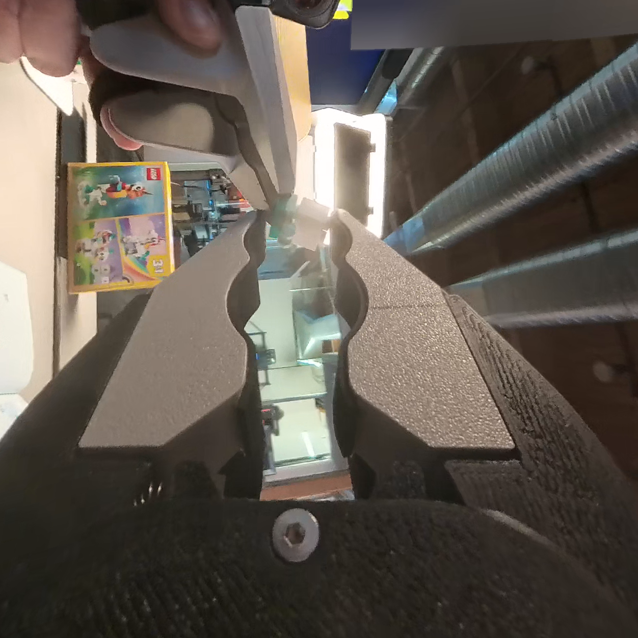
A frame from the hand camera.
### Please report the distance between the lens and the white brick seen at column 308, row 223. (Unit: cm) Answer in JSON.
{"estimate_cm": 12.8}

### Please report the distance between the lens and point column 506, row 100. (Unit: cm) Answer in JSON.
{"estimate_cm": 309.7}

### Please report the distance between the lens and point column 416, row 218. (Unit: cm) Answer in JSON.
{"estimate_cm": 378.8}

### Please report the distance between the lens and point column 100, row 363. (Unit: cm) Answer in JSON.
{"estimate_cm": 7.9}

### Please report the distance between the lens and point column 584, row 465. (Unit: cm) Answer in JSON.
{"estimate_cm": 6.8}

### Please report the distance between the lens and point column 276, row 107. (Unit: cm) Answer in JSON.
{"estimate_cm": 12.6}

